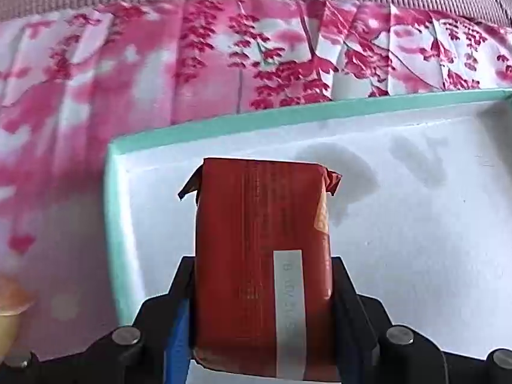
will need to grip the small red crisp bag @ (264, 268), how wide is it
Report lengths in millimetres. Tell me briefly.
39 millimeters wide.
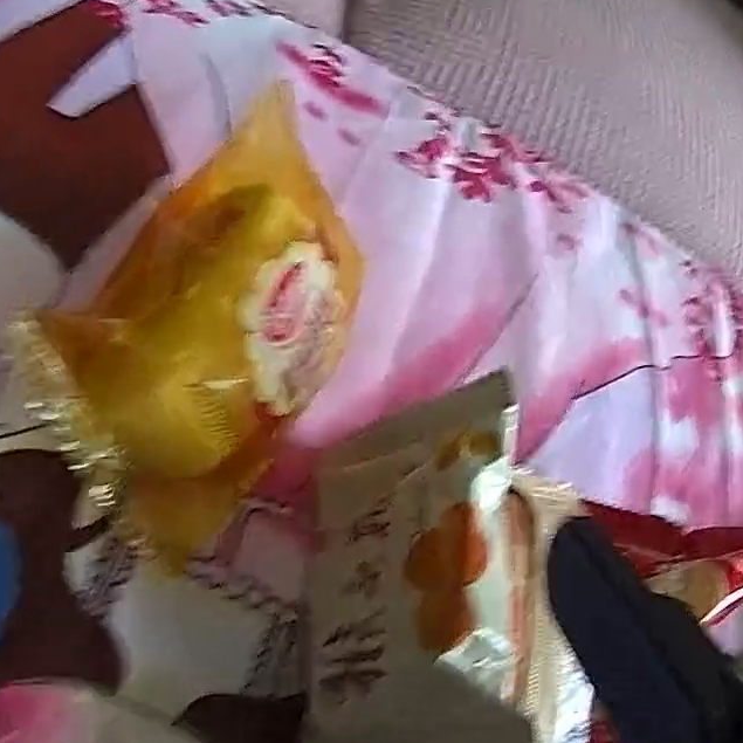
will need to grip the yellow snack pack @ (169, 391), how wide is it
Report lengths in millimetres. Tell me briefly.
55 millimeters wide.
